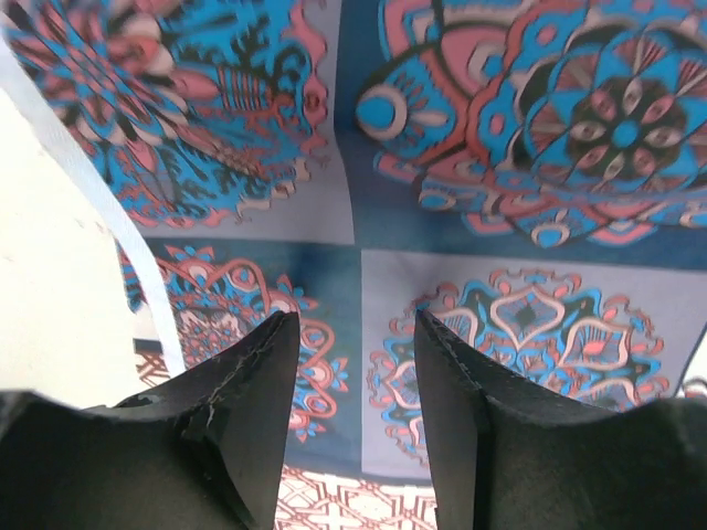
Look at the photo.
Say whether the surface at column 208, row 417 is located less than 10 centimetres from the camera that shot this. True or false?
True.

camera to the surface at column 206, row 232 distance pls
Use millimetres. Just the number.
147

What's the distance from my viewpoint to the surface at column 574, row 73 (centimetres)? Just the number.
10.6

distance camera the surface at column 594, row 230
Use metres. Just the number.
0.131

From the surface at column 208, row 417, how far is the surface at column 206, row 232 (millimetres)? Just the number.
93

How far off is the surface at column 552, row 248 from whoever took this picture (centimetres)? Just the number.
13.6

